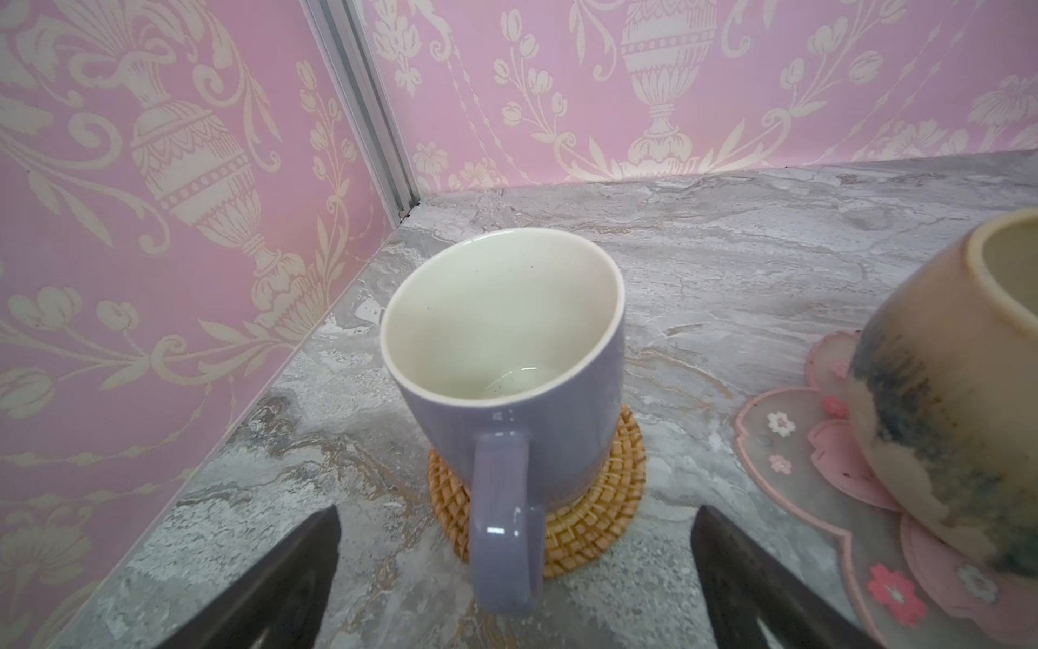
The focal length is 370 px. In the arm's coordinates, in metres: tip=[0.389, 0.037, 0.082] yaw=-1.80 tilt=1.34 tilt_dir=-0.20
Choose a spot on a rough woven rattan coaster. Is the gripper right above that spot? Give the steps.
Rough woven rattan coaster: pixel (589, 523)
Where the gripper would land: (511, 529)
Offset right in the picture: about 0.023 m
Offset up in the picture: about 0.027 m
Picture right, in the arm's axes = (cos(yaw), sin(yaw)) = (cos(-1.80), sin(-1.80)) = (-0.227, -0.974)
Picture up, in the arm's axes = (-sin(yaw), cos(yaw)) = (0.974, -0.227)
Move = offset right * picture right + offset up * picture up = 0.023 * (-0.227, -0.974) + 0.027 * (0.974, -0.227) = (0.021, -0.029) m
Goal = tip + move = (0.389, 0.037) + (0.021, -0.029) = (0.410, 0.008) m
Length of the move = sqrt(0.021^2 + (-0.029)^2) = 0.036 m
Lined up (within 0.02 m)? 0.036 >= 0.02, so no
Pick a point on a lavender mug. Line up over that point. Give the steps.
Lavender mug: pixel (503, 323)
Where the gripper would land: (511, 529)
Offset right in the picture: about -0.007 m
Offset up in the picture: about 0.105 m
Picture right, in the arm's axes = (cos(yaw), sin(yaw)) = (cos(-1.80), sin(-1.80)) = (-0.227, -0.974)
Picture up, in the arm's axes = (-sin(yaw), cos(yaw)) = (0.974, -0.227)
Move = offset right * picture right + offset up * picture up = -0.007 * (-0.227, -0.974) + 0.105 * (0.974, -0.227) = (0.104, -0.017) m
Goal = tip + move = (0.389, 0.037) + (0.104, -0.017) = (0.493, 0.020) m
Length of the move = sqrt(0.104^2 + (-0.017)^2) = 0.105 m
Lined up already (within 0.02 m)? 0.105 >= 0.02, so no
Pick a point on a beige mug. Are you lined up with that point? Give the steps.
Beige mug: pixel (942, 399)
Where the gripper would land: (511, 529)
Offset right in the picture: about 0.123 m
Offset up in the picture: about 0.024 m
Picture right, in the arm's axes = (cos(yaw), sin(yaw)) = (cos(-1.80), sin(-1.80)) = (-0.227, -0.974)
Picture up, in the arm's axes = (-sin(yaw), cos(yaw)) = (0.974, -0.227)
Move = offset right * picture right + offset up * picture up = 0.123 * (-0.227, -0.974) + 0.024 * (0.974, -0.227) = (-0.005, -0.125) m
Goal = tip + move = (0.389, 0.037) + (-0.005, -0.125) = (0.384, -0.088) m
Length of the move = sqrt((-0.005)^2 + (-0.125)^2) = 0.125 m
Lined up (within 0.02 m)? 0.125 >= 0.02, so no
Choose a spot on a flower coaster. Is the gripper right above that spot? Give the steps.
Flower coaster: pixel (924, 596)
Where the gripper would land: (511, 529)
Offset right in the picture: about 0.132 m
Offset up in the picture: about -0.003 m
Picture right, in the arm's axes = (cos(yaw), sin(yaw)) = (cos(-1.80), sin(-1.80)) = (-0.227, -0.974)
Picture up, in the arm's axes = (-sin(yaw), cos(yaw)) = (0.974, -0.227)
Move = offset right * picture right + offset up * picture up = 0.132 * (-0.227, -0.974) + (-0.003) * (0.974, -0.227) = (-0.033, -0.128) m
Goal = tip + move = (0.389, 0.037) + (-0.033, -0.128) = (0.356, -0.091) m
Length of the move = sqrt((-0.033)^2 + (-0.128)^2) = 0.132 m
Lined up (within 0.02 m)? 0.132 >= 0.02, so no
